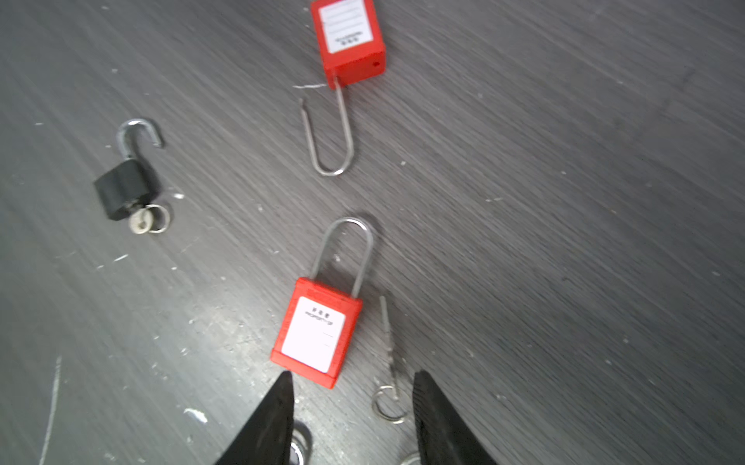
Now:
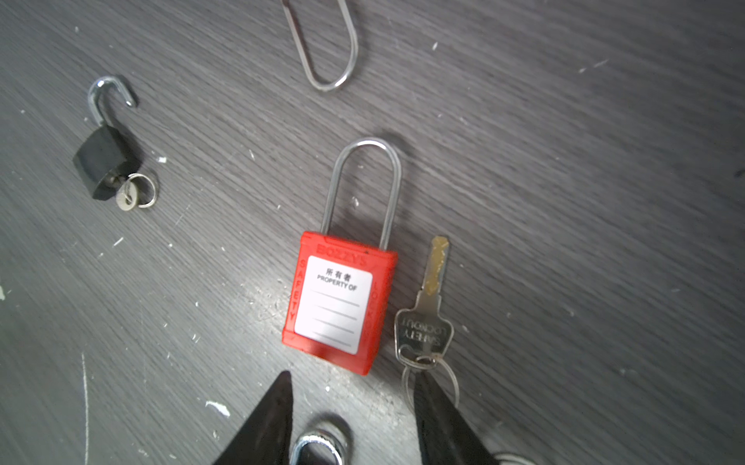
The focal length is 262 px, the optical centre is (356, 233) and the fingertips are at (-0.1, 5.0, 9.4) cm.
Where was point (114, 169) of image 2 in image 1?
[135, 198]
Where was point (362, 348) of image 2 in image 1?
[332, 369]
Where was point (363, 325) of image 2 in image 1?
[334, 351]
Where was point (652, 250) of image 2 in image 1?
[518, 319]
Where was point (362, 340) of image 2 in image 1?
[332, 363]
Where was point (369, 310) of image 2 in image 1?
[340, 341]
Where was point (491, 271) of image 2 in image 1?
[425, 321]
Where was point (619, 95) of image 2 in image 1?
[506, 220]
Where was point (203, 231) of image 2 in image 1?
[207, 261]
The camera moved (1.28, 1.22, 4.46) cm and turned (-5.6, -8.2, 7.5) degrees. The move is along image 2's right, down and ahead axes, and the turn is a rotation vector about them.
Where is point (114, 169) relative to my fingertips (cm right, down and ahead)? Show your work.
In image 1: (135, 198)
Lens distortion: small
Without the rotation = (135, 198) rotated by (5.6, 8.2, -7.5) degrees = (187, 201)
Disparity in x = 187 - 114 = 73 px
Pixels from centre = 187 - 356 = -169 px
Depth = (focal length × move right - pixels from centre × move ahead) / disparity = (262 × 1.28 - (-169) × 4.46) / 73 = (335.36 - (-753.74)) / 73 = 1089.1 / 73 = 14.9 cm
Right of the camera ≈ -13.7 cm
Down from the camera ≈ -3.5 cm
Offset = (right, down, depth) - fingertips = (-13.7, -3.5, 14.9) - (-0.1, 5.0, 9.4) = (-13.6, -8.5, 5.5) cm
Between the fingers? no
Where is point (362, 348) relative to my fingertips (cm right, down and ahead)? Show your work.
In image 1: (332, 369)
Lens distortion: small
Without the rotation = (332, 369) rotated by (5.6, 8.2, -7.5) degrees = (385, 338)
Disparity in x = 385 - 362 = 23 px
Pixels from centre = 385 - 356 = 29 px
Depth = (focal length × move right - pixels from centre × move ahead) / disparity = (262 × 1.28 - 29 × 4.46) / 23 = (335.36 - 129.34) / 23 = 206.02 / 23 = 9.0 cm
Right of the camera ≈ 0.2 cm
Down from the camera ≈ 3.7 cm
Offset = (right, down, depth) - fingertips = (0.2, 3.7, 9.0) - (-0.1, 5.0, 9.4) = (0.3, -1.3, -0.4) cm
Between the fingers? maybe
